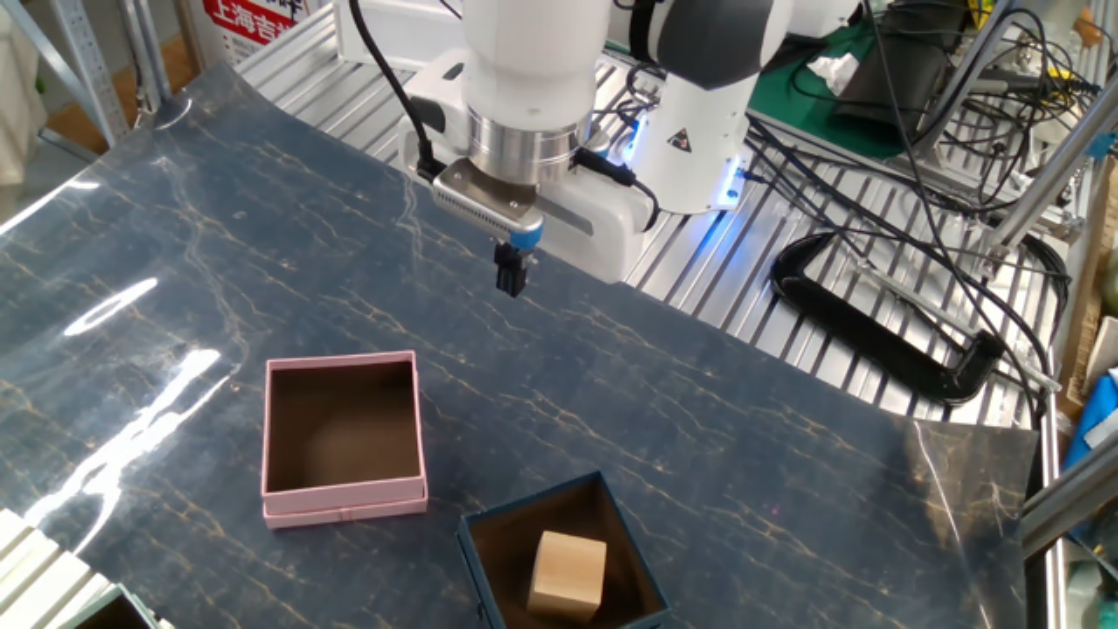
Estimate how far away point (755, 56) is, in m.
0.482
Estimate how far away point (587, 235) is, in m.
0.559
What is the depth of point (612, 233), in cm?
54.0
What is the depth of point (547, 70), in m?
0.453
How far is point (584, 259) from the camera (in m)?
0.575
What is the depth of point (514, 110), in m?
0.480
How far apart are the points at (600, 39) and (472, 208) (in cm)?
19.1
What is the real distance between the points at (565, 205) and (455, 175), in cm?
9.7
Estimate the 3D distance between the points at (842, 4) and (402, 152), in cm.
53.0
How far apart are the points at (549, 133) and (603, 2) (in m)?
0.087
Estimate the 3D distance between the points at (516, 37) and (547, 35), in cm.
1.8
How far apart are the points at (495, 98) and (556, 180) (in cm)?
8.2
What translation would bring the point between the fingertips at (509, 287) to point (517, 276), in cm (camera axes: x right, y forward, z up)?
0.9, -2.6, 0.8
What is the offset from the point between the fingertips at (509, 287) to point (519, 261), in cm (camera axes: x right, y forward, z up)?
1.2, -4.9, 1.9
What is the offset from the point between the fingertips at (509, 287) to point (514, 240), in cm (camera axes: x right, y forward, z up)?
0.7, -4.3, 3.7
